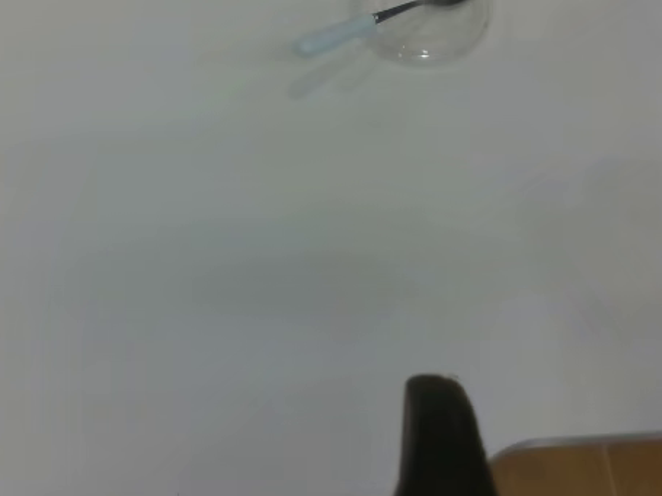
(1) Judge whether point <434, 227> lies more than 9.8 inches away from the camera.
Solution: yes
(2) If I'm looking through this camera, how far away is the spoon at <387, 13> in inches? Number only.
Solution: 22.7
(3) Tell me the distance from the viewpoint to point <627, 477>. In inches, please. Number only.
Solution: 48.5
